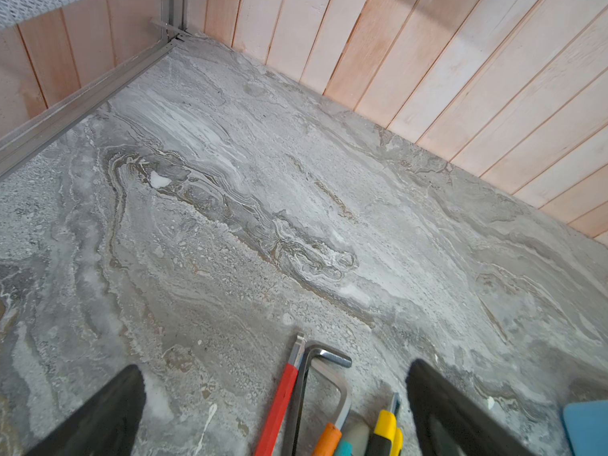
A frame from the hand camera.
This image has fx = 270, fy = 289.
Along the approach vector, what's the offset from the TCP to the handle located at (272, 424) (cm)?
The handle located at (272, 424): 4.9 cm.
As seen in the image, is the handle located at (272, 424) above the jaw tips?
No.
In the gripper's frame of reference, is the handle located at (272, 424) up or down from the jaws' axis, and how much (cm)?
It's 11.7 cm down.
